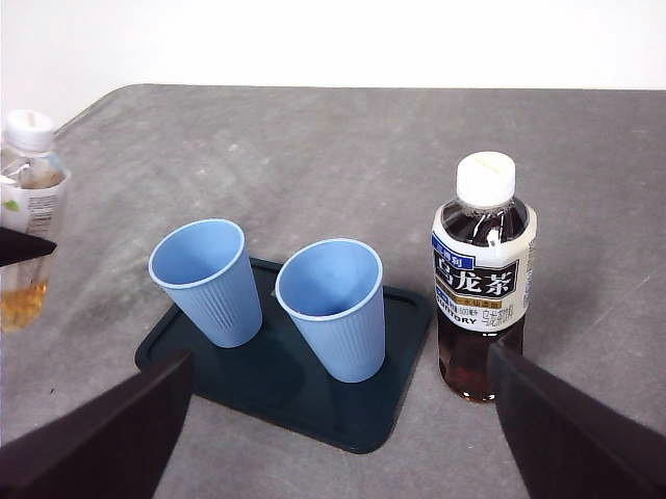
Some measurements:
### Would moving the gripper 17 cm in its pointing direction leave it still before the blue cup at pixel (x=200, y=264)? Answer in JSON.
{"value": true}

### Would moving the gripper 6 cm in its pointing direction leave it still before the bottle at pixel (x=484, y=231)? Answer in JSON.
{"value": true}

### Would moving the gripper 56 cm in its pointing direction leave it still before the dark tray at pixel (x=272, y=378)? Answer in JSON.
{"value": false}

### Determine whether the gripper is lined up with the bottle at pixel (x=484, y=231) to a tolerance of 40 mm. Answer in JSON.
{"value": false}

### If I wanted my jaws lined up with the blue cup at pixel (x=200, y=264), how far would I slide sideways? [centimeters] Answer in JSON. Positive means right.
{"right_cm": -13.3}

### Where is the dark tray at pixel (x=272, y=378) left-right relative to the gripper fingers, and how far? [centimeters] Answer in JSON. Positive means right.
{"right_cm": -6.2}

